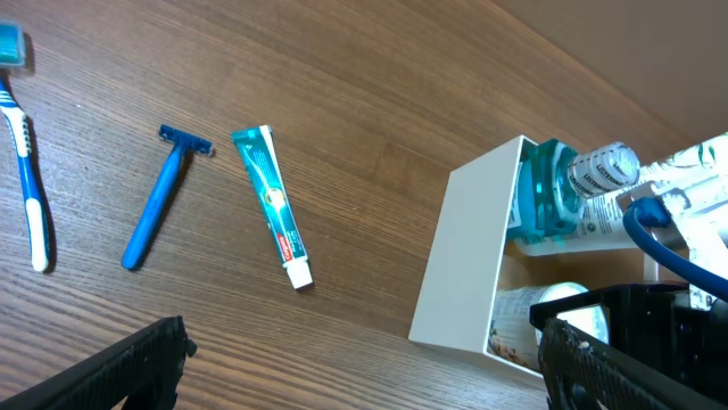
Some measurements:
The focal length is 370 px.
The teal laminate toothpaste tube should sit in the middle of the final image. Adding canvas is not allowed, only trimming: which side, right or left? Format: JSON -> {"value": "right"}
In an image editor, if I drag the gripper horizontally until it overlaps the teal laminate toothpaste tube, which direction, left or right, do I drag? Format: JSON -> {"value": "left"}
